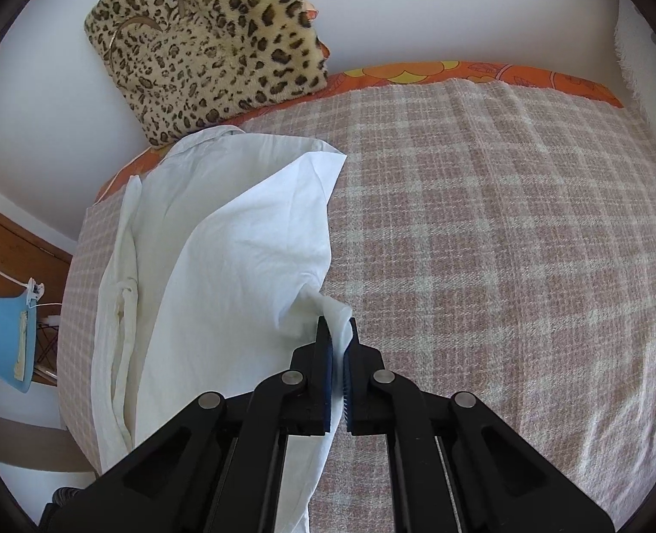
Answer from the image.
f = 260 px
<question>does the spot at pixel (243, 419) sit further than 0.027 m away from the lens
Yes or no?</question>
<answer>Yes.</answer>
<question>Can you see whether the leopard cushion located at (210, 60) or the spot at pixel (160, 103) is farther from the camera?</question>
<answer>spot at pixel (160, 103)</answer>
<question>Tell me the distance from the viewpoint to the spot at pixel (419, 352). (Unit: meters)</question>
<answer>0.16</answer>
